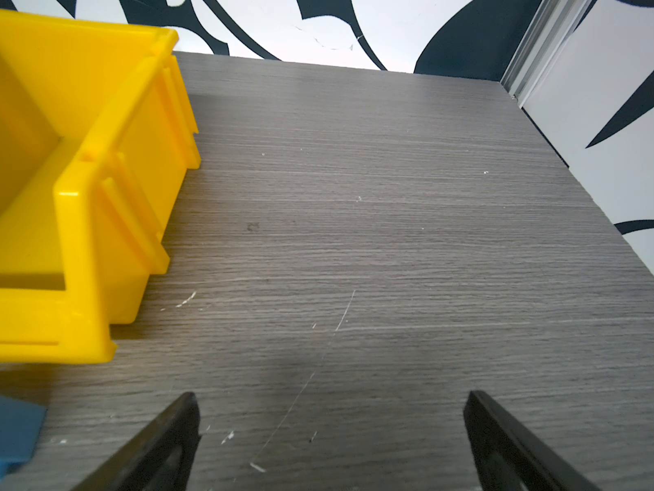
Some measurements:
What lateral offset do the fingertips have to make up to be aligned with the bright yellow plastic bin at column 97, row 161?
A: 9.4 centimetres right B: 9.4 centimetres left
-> B
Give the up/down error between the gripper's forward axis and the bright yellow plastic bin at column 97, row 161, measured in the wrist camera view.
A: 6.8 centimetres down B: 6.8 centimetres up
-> B
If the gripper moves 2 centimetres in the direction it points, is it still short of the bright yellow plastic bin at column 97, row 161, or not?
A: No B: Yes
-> B
